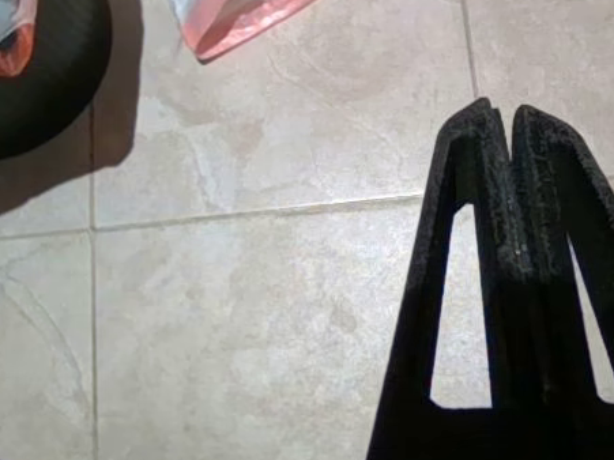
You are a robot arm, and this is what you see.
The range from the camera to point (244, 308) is 676 mm.
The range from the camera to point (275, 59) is 705 mm.
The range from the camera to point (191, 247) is 690 mm.
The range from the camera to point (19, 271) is 705 mm.
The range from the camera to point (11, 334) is 697 mm.
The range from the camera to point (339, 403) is 655 mm.
